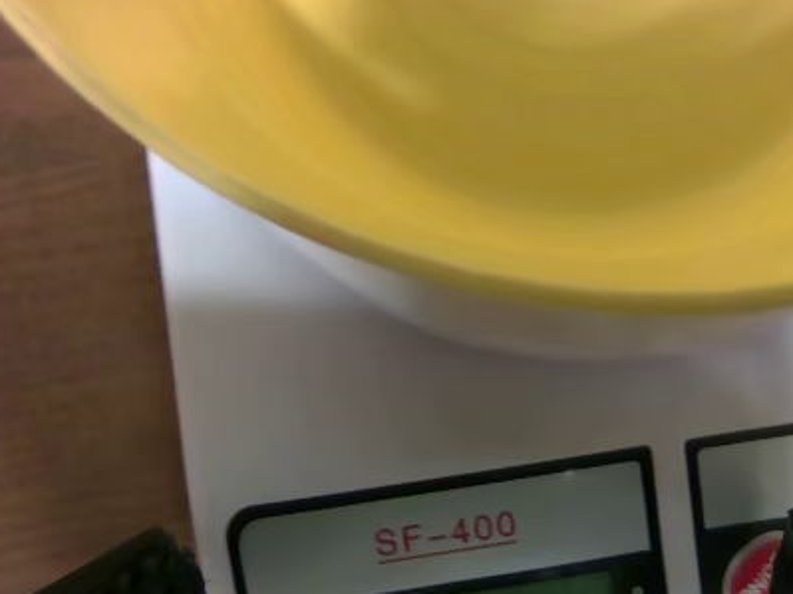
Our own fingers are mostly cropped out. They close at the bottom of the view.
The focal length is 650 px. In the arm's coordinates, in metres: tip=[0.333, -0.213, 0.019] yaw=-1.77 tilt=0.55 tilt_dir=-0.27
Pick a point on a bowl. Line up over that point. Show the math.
Bowl: pixel (601, 140)
Spot straight below the gripper: (476, 552)
Offset right in the image ≈ 0.015 m
Offset up in the image ≈ 0.059 m
Image right, in the arm's axes = (cos(yaw), sin(yaw)) = (cos(-1.77), sin(-1.77)) = (-0.198, -0.980)
Image up, in the arm's axes = (-sin(yaw), cos(yaw)) = (0.980, -0.198)
Move = offset right * image right + offset up * image up = 0.015 * (-0.198, -0.980) + 0.059 * (0.980, -0.198) = (0.055, -0.026) m
Target = tip + move = (0.333, -0.213) + (0.055, -0.026) = (0.388, -0.239) m
Distance to move = sqrt(0.055^2 + (-0.026)^2) = 0.061 m
Lined up before the move (within 0.02 m)? 0.061 >= 0.02, so no
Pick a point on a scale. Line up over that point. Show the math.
Scale: pixel (440, 408)
Spot straight below the gripper: (476, 552)
Offset right in the image ≈ -0.007 m
Offset up in the image ≈ 0.023 m
Image right, in the arm's axes = (cos(yaw), sin(yaw)) = (cos(-1.77), sin(-1.77)) = (-0.198, -0.980)
Image up, in the arm's axes = (-sin(yaw), cos(yaw)) = (0.980, -0.198)
Move = offset right * image right + offset up * image up = -0.007 * (-0.198, -0.980) + 0.023 * (0.980, -0.198) = (0.024, 0.002) m
Target = tip + move = (0.333, -0.213) + (0.024, 0.002) = (0.357, -0.211) m
Distance to move = sqrt(0.024^2 + 0.002^2) = 0.024 m
Lined up before the move (within 0.02 m)? 0.024 >= 0.02, so no
